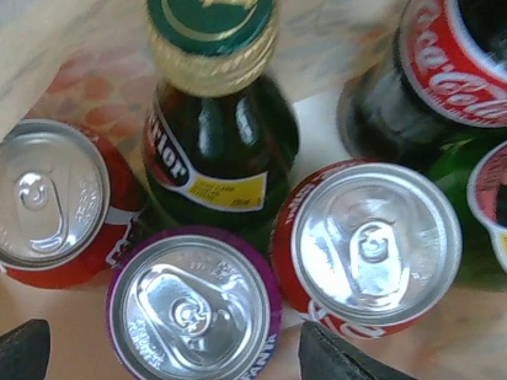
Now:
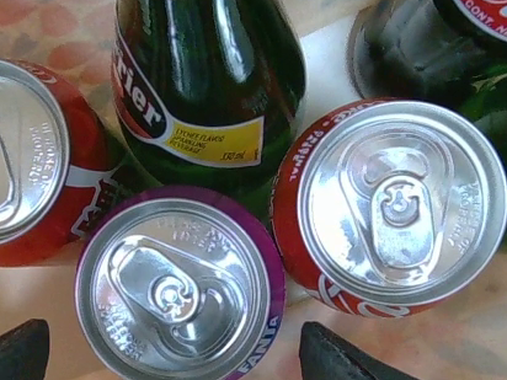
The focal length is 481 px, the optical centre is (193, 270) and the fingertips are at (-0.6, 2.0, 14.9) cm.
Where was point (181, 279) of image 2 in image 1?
[197, 300]
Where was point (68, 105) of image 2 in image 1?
[108, 157]
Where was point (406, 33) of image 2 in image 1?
[384, 104]
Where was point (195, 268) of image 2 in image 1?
[208, 292]
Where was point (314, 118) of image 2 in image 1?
[306, 174]
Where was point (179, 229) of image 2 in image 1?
[196, 260]
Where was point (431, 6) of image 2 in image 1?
[400, 87]
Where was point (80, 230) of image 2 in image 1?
[113, 259]
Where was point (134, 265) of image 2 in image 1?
[159, 288]
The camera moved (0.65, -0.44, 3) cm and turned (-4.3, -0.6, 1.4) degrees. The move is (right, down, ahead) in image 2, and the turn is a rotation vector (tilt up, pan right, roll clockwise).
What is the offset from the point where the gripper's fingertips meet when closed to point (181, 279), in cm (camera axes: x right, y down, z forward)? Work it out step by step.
In image 1: (197, 300)
Lens distortion: small
Without the rotation = (197, 300) rotated by (4.3, 0.6, -1.4) degrees = (202, 264)
Parallax in x = 202 - 181 = 21 px
Pixels from centre = 202 - 193 = 9 px
Depth = (focal length × move right - pixels from centre × move ahead) / parallax = (481 × 0.65 - 9 × 3) / 21 = (312.65 - 27) / 21 = 285.65 / 21 = 13.6 cm
Right of the camera = (x - centre x) × depth / focal length = (181 - 193) × 13.6 / 481 = -0.3 cm
Down from the camera = (y - centre y) × depth / focal length = (279 - 270) × 13.6 / 481 = 0.3 cm
From the fingertips = (right, down, depth) - fingertips = (-0.3, 0.3, 13.6) - (-0.6, 2.0, 14.9) = (0.3, -1.7, -1.3) cm
Would the fingertips close on that exact spot? no
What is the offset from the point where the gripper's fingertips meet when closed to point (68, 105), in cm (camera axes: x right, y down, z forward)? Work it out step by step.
In image 1: (108, 157)
Lens distortion: small
Without the rotation = (108, 157) rotated by (4.3, 0.6, -1.4) degrees = (108, 121)
Parallax in x = 108 - 68 = 40 px
Pixels from centre = 108 - 193 = -85 px
Depth = (focal length × move right - pixels from centre × move ahead) / parallax = (481 × 0.65 - (-85) × 3) / 40 = (312.65 - (-255)) / 40 = 567.65 / 40 = 14.2 cm
Right of the camera = (x - centre x) × depth / focal length = (68 - 193) × 14.2 / 481 = -3.7 cm
Down from the camera = (y - centre y) × depth / focal length = (105 - 270) × 14.2 / 481 = -4.9 cm
From the fingertips = (right, down, depth) - fingertips = (-3.7, -4.9, 14.2) - (-0.6, 2.0, 14.9) = (-3.1, -6.9, -0.7) cm
Would the fingertips close on that exact spot? no
